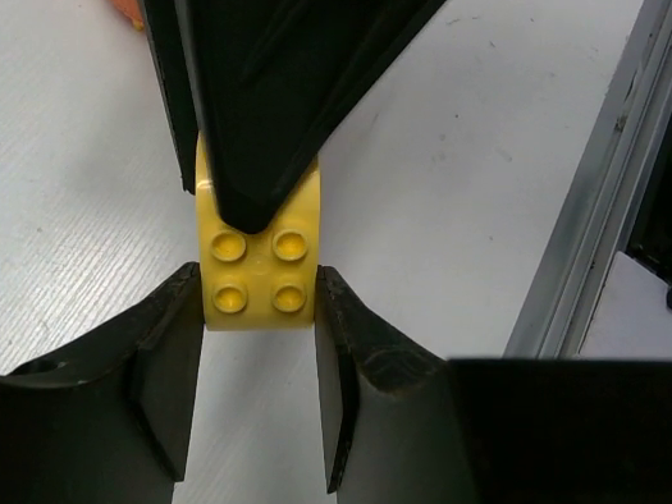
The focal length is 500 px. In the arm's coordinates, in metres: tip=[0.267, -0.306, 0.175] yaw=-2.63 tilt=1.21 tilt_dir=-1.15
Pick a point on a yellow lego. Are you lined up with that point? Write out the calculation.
Yellow lego: at (257, 276)
Where the gripper would land if it went straight down: (260, 275)
Error right in the image ≈ -0.003 m
Error up in the image ≈ -0.004 m
Image right, in the arm's axes = (cos(yaw), sin(yaw)) = (cos(-2.63), sin(-2.63)) = (-0.872, -0.490)
Image up, in the arm's axes = (-sin(yaw), cos(yaw)) = (0.490, -0.872)
Move = error right × image right + error up × image up = -0.003 × (-0.872, -0.490) + (-0.004) × (0.490, -0.872) = (0.001, 0.005) m
New position = tip + move = (0.267, -0.306) + (0.001, 0.005) = (0.268, -0.301) m
Distance to move = √(0.001² + 0.005²) = 0.005 m
Lined up (within 0.02 m)? 0.005 < 0.02, so yes
